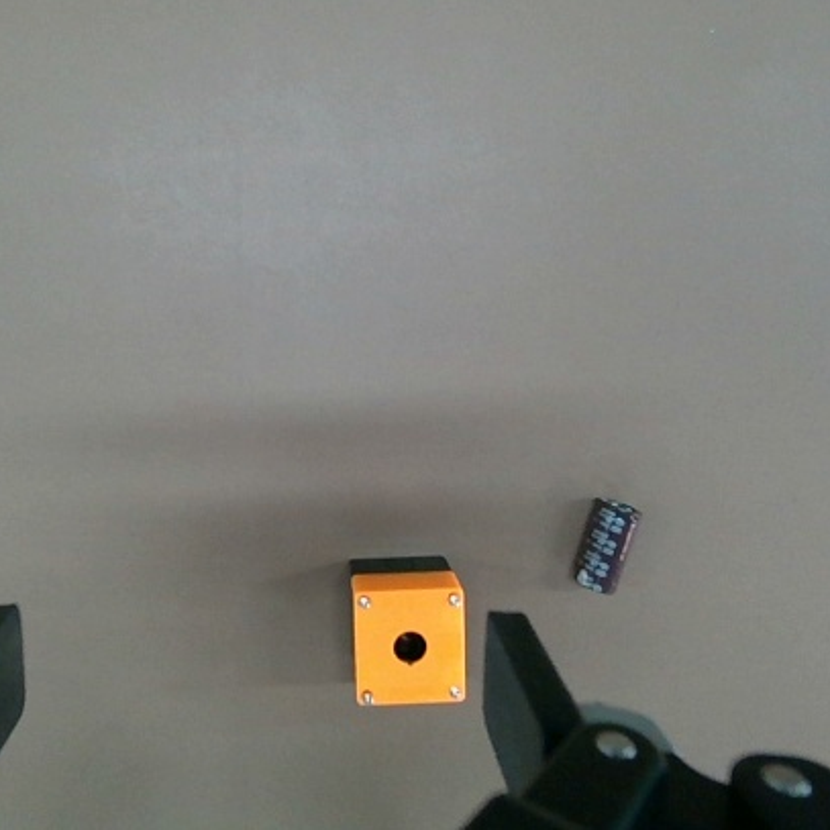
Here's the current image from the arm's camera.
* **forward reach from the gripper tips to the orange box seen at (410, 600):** 13.4 inches.
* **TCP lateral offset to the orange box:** 3.1 inches right.
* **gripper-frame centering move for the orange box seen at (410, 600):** 3.1 inches right; 5.9 inches down.
